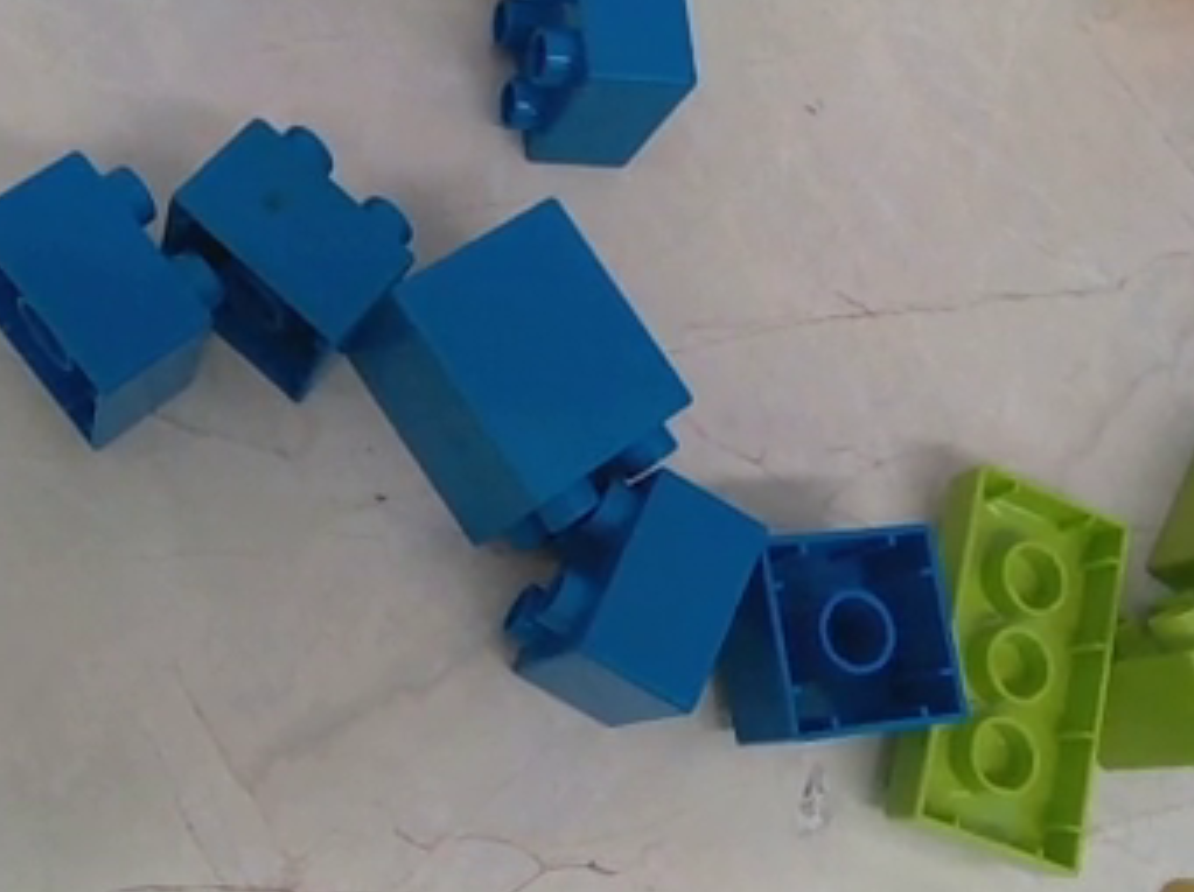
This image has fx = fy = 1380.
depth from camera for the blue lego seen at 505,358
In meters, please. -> Somewhere near 0.20 m.
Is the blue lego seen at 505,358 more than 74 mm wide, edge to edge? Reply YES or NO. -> NO
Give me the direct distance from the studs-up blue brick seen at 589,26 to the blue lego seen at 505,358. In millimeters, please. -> My estimate is 60 mm.
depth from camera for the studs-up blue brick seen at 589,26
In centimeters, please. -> It's 22 cm away.
